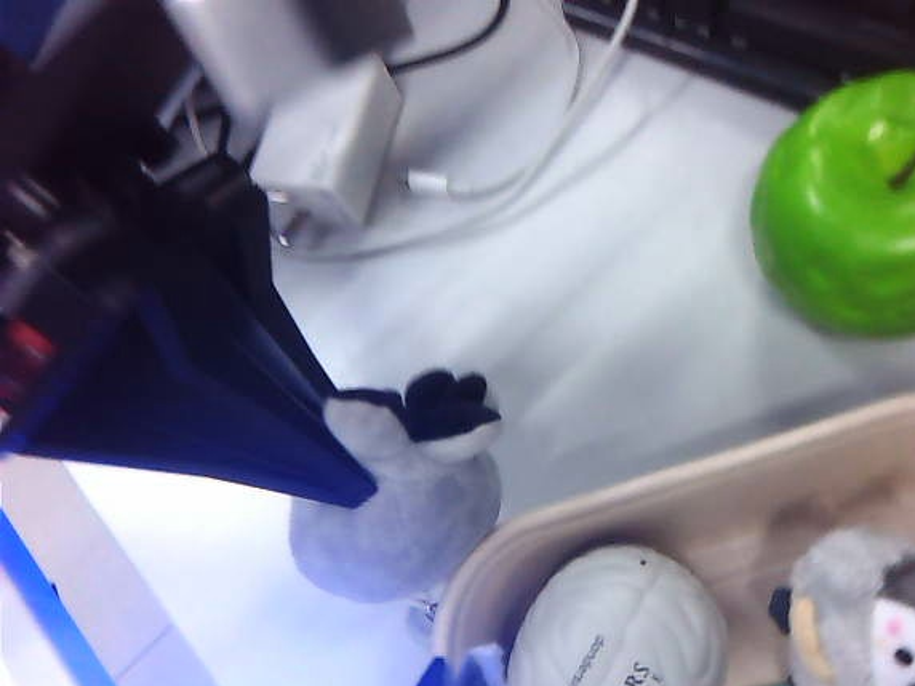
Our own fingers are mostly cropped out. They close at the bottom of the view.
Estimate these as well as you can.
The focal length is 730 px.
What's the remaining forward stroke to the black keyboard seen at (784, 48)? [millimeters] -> Around 242 mm.
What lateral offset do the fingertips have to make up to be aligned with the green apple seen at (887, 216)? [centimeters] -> Right by 10.8 cm.
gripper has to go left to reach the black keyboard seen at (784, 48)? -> No.
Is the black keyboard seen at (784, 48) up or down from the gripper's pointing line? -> Up.
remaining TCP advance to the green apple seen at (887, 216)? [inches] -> Around 5.4 in.
